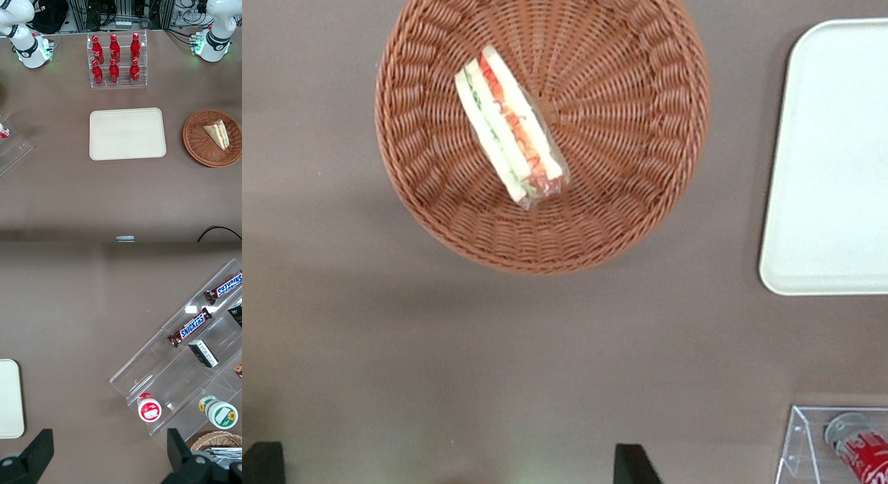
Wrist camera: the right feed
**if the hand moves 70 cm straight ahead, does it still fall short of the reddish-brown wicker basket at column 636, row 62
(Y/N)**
N.

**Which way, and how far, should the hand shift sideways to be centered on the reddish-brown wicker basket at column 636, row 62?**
5.6 in right.

